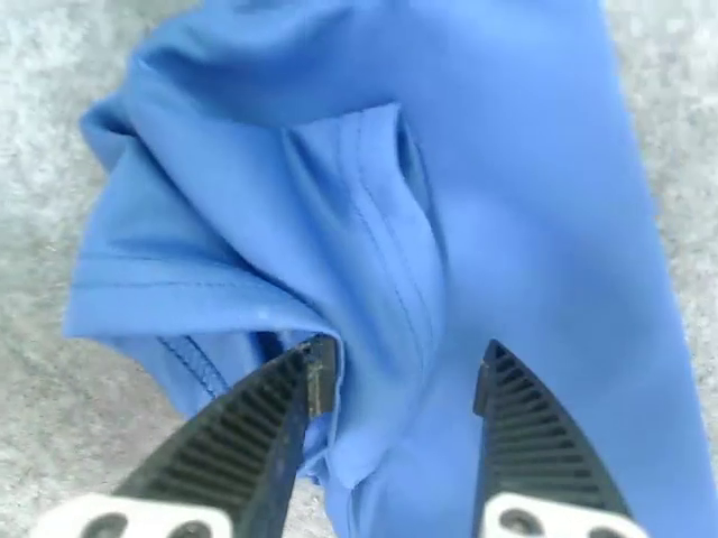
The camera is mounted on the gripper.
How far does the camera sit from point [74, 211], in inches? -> 6.1 in
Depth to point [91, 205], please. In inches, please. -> 6.1 in
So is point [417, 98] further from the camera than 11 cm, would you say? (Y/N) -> Y
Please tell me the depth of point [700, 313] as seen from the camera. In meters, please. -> 0.173 m
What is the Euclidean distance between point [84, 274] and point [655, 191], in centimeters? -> 16.4 cm
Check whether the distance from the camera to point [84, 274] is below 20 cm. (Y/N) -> Y
